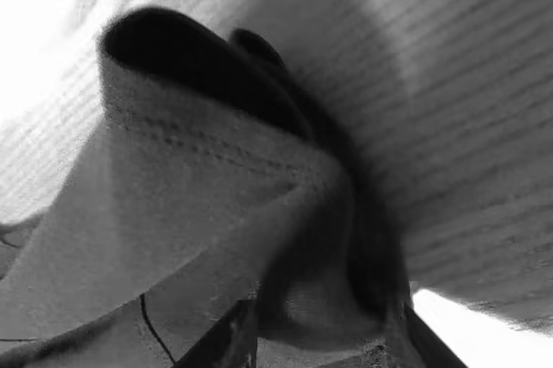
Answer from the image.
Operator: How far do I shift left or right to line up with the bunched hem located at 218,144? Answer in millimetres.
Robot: 20 millimetres left, roughly.
